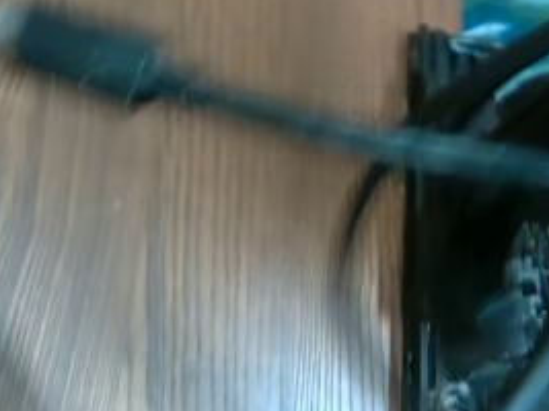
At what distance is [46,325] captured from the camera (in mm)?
390

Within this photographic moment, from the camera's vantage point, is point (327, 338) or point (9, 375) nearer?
point (9, 375)

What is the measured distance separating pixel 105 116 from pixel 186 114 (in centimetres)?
6.0

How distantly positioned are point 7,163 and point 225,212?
0.153m

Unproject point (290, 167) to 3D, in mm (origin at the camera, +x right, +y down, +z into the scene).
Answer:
(10, -28, 510)

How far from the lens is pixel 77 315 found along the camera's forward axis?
0.401 metres

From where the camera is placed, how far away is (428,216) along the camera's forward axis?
1.660 feet

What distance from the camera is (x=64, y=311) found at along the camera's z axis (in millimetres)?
398

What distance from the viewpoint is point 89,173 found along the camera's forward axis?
43.1 centimetres

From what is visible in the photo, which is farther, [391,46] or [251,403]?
[391,46]

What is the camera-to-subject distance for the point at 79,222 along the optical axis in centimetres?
41.8

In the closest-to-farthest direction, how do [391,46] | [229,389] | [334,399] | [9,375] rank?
[9,375] → [229,389] → [334,399] → [391,46]

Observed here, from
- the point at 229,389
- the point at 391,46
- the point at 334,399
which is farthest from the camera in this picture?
the point at 391,46

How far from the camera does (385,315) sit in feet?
1.681

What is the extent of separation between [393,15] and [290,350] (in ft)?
1.023

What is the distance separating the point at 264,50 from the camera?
1.737ft

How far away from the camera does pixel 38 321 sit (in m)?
0.389

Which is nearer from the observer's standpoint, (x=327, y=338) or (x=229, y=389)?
(x=229, y=389)

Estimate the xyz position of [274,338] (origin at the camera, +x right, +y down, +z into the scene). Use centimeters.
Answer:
(-0.2, 9.0, 46.3)

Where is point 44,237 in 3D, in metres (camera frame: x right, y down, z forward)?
(-0.145, 0.020, 0.404)

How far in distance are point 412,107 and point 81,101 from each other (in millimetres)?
279

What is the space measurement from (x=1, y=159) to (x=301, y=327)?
0.233m

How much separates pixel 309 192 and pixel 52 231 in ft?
0.642
